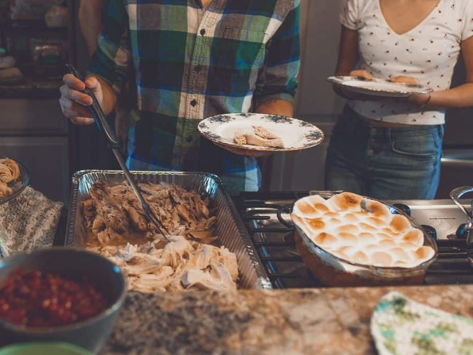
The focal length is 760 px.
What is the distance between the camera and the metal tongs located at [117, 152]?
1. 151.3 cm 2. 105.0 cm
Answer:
1
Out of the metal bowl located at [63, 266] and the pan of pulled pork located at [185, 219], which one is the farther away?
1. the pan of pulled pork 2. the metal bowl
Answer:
1
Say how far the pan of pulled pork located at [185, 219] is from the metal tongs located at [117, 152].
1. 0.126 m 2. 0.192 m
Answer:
2
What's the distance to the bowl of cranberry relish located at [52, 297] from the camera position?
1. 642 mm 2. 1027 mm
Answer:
2
